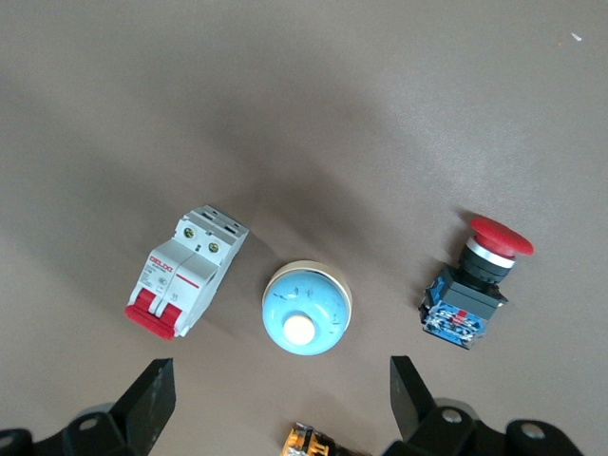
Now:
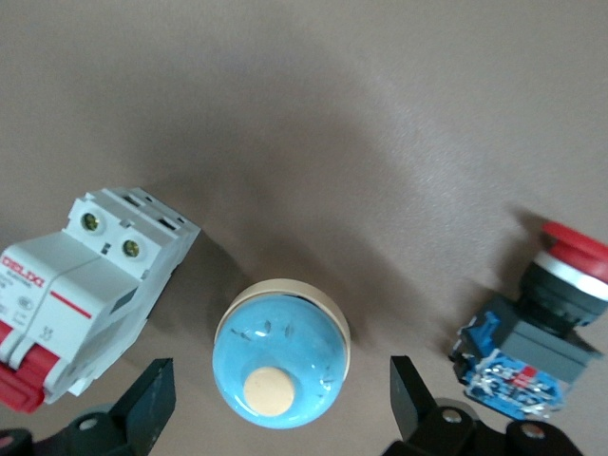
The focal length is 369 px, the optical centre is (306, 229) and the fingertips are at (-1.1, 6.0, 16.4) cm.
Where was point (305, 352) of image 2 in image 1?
[321, 306]
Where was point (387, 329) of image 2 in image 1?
[375, 291]
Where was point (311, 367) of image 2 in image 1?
[324, 315]
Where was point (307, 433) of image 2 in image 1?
[323, 359]
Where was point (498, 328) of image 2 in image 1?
[443, 287]
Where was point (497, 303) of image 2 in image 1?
[445, 271]
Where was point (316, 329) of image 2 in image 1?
[328, 292]
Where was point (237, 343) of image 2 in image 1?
[278, 301]
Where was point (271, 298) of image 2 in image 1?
[298, 274]
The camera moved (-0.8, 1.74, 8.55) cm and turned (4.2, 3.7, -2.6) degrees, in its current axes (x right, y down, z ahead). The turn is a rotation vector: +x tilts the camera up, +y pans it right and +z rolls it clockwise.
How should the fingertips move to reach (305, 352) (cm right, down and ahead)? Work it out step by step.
In image 1: (321, 306)
Lens distortion: small
With the camera's turn undone = (321, 306) rotated by (-4.2, -3.7, 2.6) degrees = (293, 335)
Disparity in y = 335 − 352 = -17 px
Pixels from centre = 335 − 229 = 106 px
Depth = (focal length × move down − pixels from centre × move ahead) / disparity = (369 × 1.74 − 106 × 8.55) / (-17) = (642.06 − 906.3) / (-17) = -264.24 / (-17) = 15.5 cm
Right of the camera = (x − centre x) × depth / focal length = (305 − 306) × 15.5 / 369 = 0.0 cm
Down from the camera = (y − centre y) × depth / focal length = (352 − 229) × 15.5 / 369 = 5.2 cm
From the fingertips = (right, down, depth) − fingertips = (0.0, 5.2, 15.5) − (-1.1, 6.0, 16.4) = (1.1, -0.8, -0.9) cm
Would the fingertips close on that exact spot? yes
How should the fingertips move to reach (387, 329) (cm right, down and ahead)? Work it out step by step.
In image 1: (375, 291)
Lens distortion: small
With the camera's turn undone = (375, 291) rotated by (-4.2, -3.7, 2.6) degrees = (348, 321)
Disparity in x = 348 − 387 = -39 px
Pixels from centre = 348 − 306 = 42 px
Depth = (focal length × move right − pixels from centre × move ahead) / disparity = (369 × (-0.8) − 42 × 8.55) / (-39) = (-295.2 − 359.1) / (-39) = -654.3 / (-39) = 16.8 cm
Right of the camera = (x − centre x) × depth / focal length = (387 − 306) × 16.8 / 369 = 3.7 cm
Down from the camera = (y − centre y) × depth / focal length = (329 − 229) × 16.8 / 369 = 4.6 cm
From the fingertips = (right, down, depth) − fingertips = (3.7, 4.6, 16.8) − (-1.1, 6.0, 16.4) = (4.8, -1.4, 0.4) cm
Would the fingertips close on that exact spot? maybe
